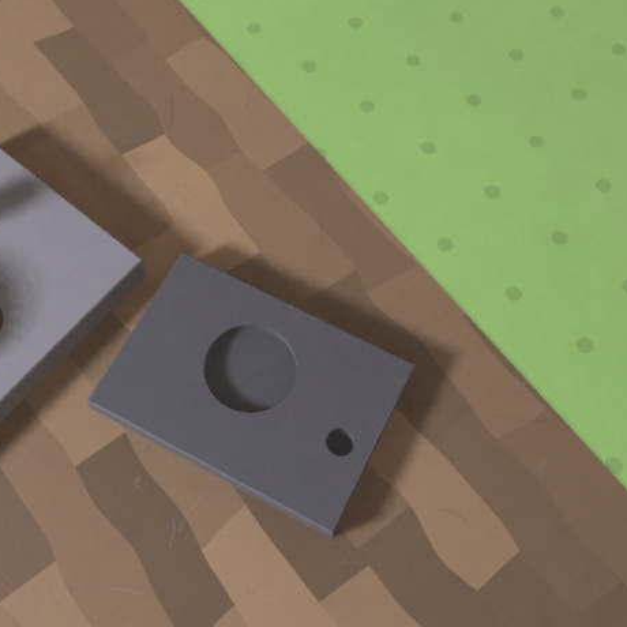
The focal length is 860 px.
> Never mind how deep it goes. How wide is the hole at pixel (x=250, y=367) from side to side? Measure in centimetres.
3
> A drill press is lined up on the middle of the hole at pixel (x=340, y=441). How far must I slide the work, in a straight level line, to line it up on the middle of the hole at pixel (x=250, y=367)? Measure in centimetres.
4
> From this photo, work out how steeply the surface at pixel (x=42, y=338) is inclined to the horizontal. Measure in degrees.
0
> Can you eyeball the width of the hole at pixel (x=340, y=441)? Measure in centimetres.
1
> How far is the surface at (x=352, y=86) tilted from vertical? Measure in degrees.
90
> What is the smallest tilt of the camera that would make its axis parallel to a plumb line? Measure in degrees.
24
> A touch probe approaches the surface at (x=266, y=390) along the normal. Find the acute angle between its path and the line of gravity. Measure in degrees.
0
